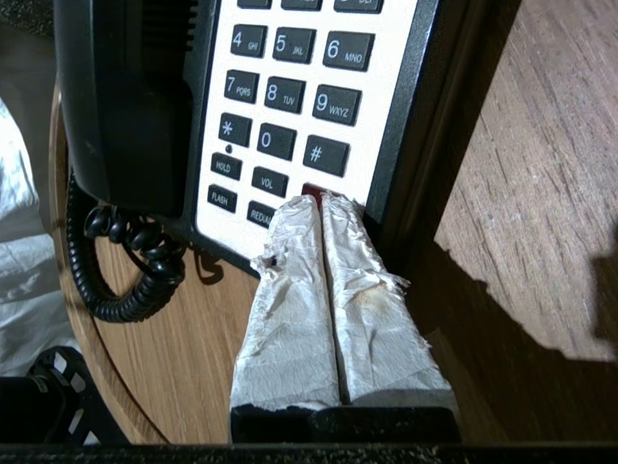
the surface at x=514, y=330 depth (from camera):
131 millimetres
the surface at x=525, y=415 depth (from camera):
131 millimetres
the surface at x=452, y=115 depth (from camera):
140 millimetres
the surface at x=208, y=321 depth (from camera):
208 millimetres
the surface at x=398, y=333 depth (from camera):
83 millimetres
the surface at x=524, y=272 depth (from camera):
129 millimetres
